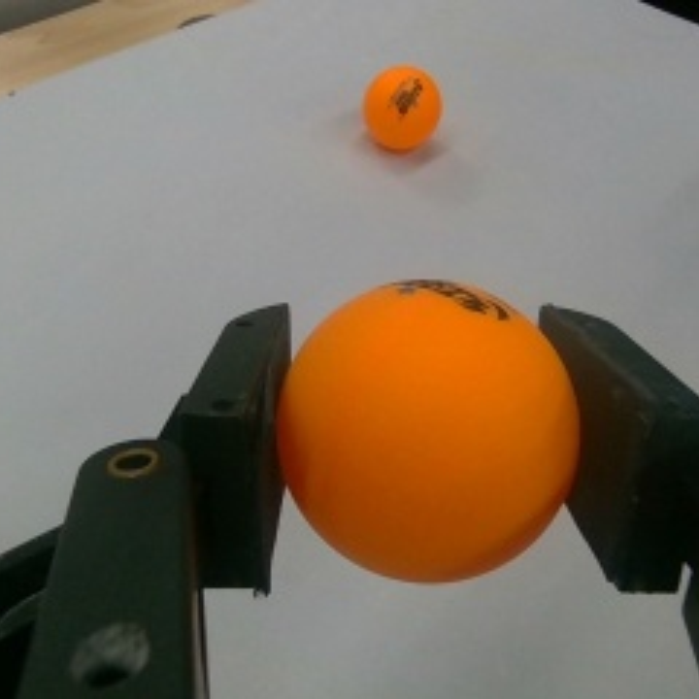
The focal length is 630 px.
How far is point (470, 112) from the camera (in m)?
0.36
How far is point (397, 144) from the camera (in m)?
0.32
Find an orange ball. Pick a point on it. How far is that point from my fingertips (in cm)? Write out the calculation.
Where the fingertips would meet: pixel (405, 360), depth: about 11.2 cm
Orange ball: pixel (403, 106), depth: about 30.5 cm
Forward = object depth - fingertip depth = 30.5 - 11.2 = 19.3 cm
Right of the fingertips: about 1.6 cm
Down from the fingertips: about -12.0 cm
Straight-line distance = sqrt(forward^2 + right^2 + down^2) = sqrt(19.3^2 + 1.6^2 + (-12.0)^2) = 22.8 cm
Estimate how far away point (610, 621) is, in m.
0.20
